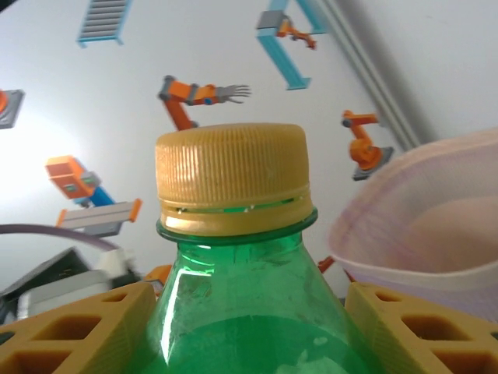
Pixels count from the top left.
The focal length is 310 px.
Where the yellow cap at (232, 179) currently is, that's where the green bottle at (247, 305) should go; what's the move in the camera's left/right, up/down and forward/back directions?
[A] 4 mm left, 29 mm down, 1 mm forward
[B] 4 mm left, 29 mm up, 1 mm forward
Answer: [B] 4 mm left, 29 mm up, 1 mm forward
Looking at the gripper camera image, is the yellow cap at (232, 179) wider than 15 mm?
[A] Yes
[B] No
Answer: [A] Yes
